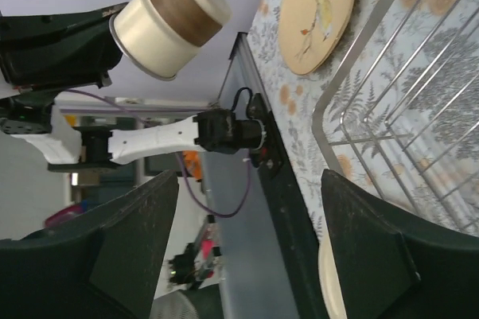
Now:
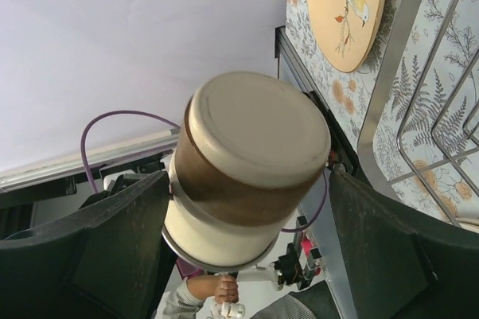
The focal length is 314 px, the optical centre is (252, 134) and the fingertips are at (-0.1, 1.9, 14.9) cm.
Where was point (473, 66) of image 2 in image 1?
[398, 81]
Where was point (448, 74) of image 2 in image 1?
[380, 86]
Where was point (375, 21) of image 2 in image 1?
[335, 39]
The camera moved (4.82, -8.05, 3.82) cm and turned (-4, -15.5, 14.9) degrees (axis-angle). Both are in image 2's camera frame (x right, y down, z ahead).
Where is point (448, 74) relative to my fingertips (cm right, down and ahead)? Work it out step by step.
Same point in image 1: (380, 86)
Lens distortion: small
Corrected for the turn = (380, 86) rotated by (4, 15.5, -14.9) degrees = (473, 4)
Disparity in y = 4 - 74 = -70 px
Pixels from centre = 4 - 134 = -130 px
Depth = (focal length · move down - pixels from centre · move ahead) / disparity = (314 · (-8.05) - (-130) · 3.82) / (-70) = (-2527.7 - (-496.6)) / (-70) = -2031.1 / (-70) = 29.0 cm
Right of the camera ≈ 18.3 cm
Down from the camera ≈ -5.7 cm
From the fingertips = (right, down, depth) - fingertips = (18.3, -5.7, 29.0) - (-0.1, 1.9, 14.9) = (18.4, -7.6, 14.1) cm
Between the fingers? no
